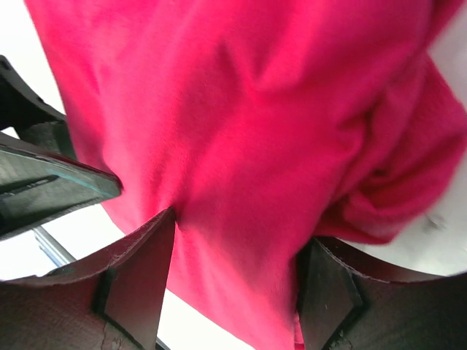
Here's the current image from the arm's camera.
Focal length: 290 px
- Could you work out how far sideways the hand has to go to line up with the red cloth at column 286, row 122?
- 2.1 centimeters right.
